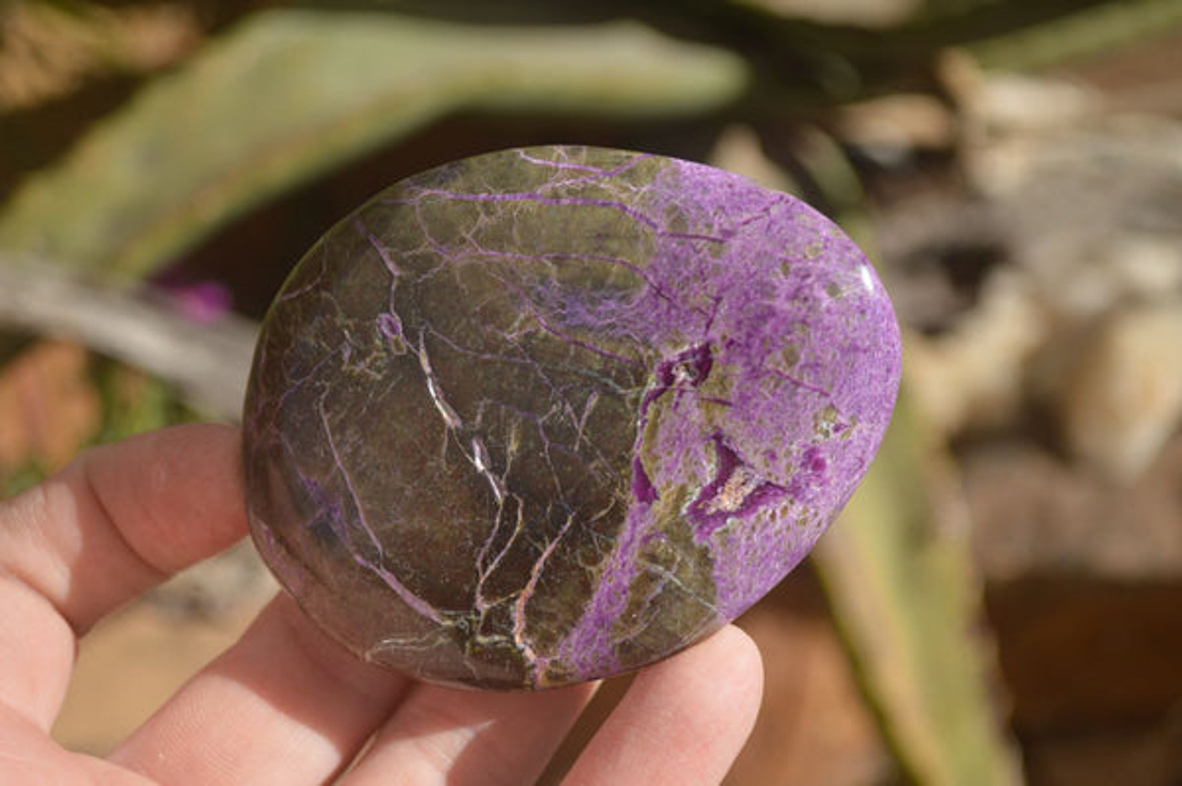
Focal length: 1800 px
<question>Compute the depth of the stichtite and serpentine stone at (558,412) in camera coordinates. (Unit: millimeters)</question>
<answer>Approximately 190 mm.</answer>
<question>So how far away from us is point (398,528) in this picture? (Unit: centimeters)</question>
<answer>That's 19.1 cm.</answer>
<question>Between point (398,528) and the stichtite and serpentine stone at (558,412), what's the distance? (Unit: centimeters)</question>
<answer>I'd say 2.1 cm.</answer>
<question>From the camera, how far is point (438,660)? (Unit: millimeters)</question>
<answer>196 mm, roughly.</answer>
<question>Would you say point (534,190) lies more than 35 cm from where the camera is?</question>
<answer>No.</answer>
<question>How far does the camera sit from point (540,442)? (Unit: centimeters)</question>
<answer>I'd say 19.0 cm.</answer>
